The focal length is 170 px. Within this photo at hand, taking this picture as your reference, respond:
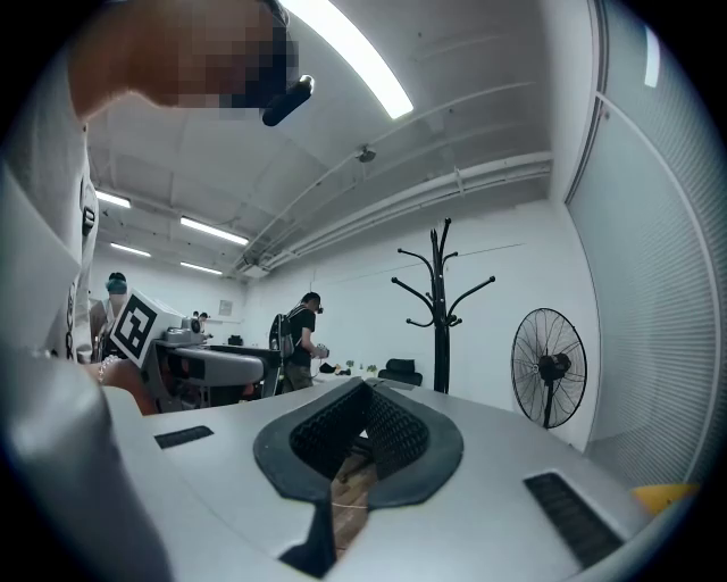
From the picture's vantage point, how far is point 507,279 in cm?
143.7

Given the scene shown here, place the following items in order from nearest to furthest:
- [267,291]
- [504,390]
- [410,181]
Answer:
[504,390]
[410,181]
[267,291]

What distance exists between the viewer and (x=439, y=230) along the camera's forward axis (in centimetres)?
198.8

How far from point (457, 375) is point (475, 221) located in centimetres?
173.7

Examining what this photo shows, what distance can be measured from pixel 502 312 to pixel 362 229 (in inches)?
76.48

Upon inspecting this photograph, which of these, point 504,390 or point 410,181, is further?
point 410,181

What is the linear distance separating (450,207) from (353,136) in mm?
1565

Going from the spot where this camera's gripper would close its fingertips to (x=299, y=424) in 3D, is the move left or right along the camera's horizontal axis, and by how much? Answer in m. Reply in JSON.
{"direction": "left", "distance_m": 0.019}

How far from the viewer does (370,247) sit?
2.568 meters

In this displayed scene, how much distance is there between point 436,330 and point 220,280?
6759 millimetres

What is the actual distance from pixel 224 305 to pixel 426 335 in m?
6.287

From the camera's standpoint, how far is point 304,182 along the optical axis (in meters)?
2.503

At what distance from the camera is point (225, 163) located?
1826 mm

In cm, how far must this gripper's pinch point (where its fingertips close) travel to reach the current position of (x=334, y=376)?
220.2

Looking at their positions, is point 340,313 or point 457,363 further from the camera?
point 340,313

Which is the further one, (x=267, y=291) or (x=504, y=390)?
(x=267, y=291)

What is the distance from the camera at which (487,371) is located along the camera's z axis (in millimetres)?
1368

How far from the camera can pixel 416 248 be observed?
2122 millimetres

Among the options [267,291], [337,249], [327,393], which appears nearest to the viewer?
[327,393]

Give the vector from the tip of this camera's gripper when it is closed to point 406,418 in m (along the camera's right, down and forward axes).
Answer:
(0.025, 0.005, -0.040)

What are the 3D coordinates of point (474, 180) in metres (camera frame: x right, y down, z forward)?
(1.081, -1.114, 1.369)

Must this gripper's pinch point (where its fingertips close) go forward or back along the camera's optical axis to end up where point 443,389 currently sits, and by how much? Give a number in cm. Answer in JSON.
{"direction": "forward", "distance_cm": 42.8}

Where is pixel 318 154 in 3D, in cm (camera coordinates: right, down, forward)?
(-66.7, -194.2, 199.6)

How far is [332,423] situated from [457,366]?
1.895m

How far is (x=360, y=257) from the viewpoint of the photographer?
2639mm

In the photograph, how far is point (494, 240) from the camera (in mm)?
1572

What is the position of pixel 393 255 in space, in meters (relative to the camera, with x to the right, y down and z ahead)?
(0.378, -0.498, 2.297)
